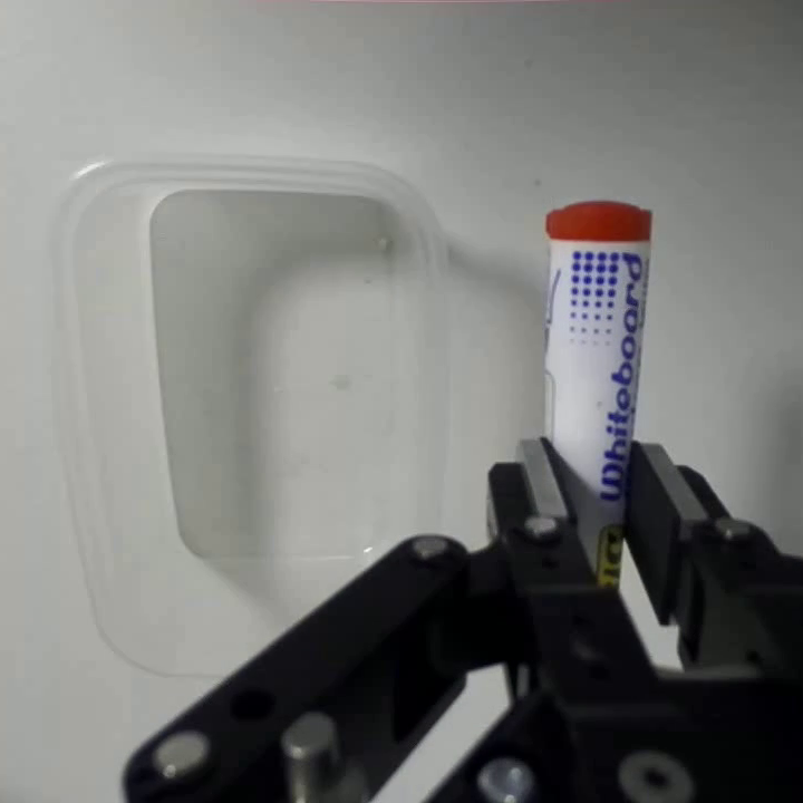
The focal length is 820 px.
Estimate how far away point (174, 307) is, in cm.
27.7
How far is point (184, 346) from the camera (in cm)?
28.2
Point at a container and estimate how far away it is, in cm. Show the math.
Location: (252, 360)
Edge pixels: (58, 417), (445, 417)
Apparent size = 445 - 58 = 387 px
Physical size ≈ 13.7 cm
Depth = focal length * physical size / apparent size = 820 * 13.7 / 387 = 29.0 cm
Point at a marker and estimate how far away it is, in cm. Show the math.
Location: (599, 230)
Edge pixels: (545, 392), (636, 394)
Apparent size = sqrt((636 - 545)^2 + (394 - 392)^2) = 91 px
Physical size ≈ 1.8 cm
Depth = focal length * physical size / apparent size = 820 * 1.8 / 91 = 16.2 cm
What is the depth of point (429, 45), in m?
0.255
